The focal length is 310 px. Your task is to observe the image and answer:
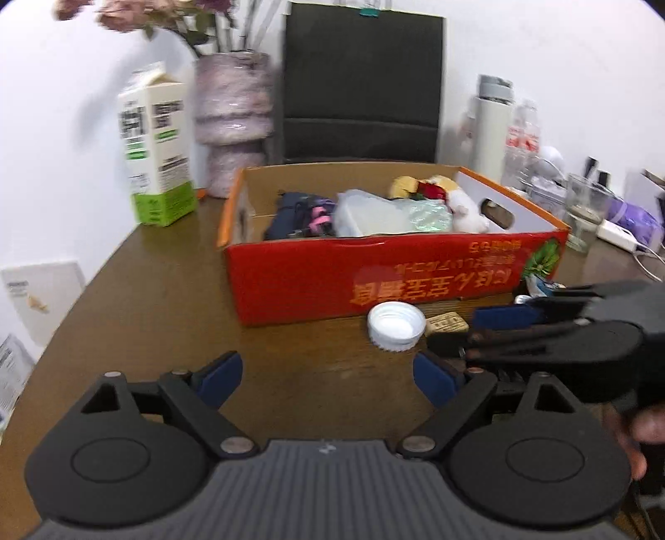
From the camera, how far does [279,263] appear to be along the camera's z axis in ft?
0.656

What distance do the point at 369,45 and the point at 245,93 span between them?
0.205 m

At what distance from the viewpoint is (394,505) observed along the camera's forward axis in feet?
0.138

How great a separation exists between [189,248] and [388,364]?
0.263 meters

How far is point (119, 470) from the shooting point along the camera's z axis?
0.138 feet

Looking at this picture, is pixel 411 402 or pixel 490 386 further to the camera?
pixel 411 402

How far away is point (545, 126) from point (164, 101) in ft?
2.612

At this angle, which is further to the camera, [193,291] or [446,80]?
[446,80]

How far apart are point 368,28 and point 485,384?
0.503 m

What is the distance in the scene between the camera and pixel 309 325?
236 millimetres

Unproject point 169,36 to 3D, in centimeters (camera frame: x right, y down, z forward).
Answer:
(-30.2, -45.7, 39.2)

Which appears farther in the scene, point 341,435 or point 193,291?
point 193,291

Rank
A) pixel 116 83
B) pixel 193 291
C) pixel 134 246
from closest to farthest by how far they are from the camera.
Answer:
pixel 193 291, pixel 134 246, pixel 116 83

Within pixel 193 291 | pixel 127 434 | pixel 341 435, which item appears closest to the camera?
pixel 127 434

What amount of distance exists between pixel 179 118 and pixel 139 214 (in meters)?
0.154

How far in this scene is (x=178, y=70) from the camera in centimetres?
43.6

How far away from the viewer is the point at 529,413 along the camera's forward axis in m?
0.063

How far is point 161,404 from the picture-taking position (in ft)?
0.271

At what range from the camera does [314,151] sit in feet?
1.508

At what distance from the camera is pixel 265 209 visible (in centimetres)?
40.6

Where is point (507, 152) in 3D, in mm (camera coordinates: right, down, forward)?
(377, -266, 541)

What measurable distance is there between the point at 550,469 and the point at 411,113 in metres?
0.504

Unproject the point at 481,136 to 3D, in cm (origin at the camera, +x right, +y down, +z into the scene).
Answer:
(25.6, -24.0, 43.9)
